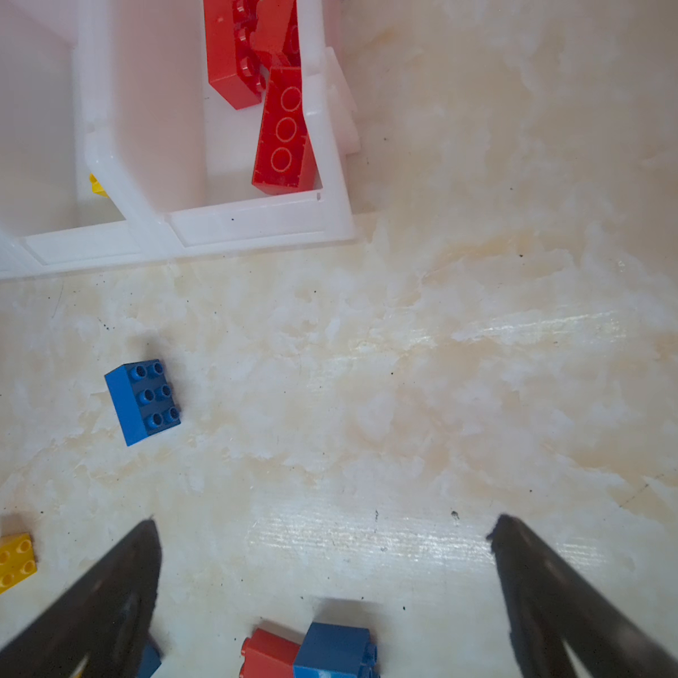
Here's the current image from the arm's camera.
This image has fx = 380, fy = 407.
With the gripper held still, toward which side of the image should the blue lego near <138, 387> be moved to come in line with it?
Answer: right
Moving 10 cm along the pointing direction, do the gripper's fingertips undershoot the blue lego near <138, 387>? Yes or no?
Answer: Yes.
Which horizontal direction in the frame leads the red lego near <285, 170> to the blue lego near <138, 387>?
Answer: left
Up or down in the image: which way must the blue lego near <138, 387> move to reach the red lego near <285, 170>?
Answer: up
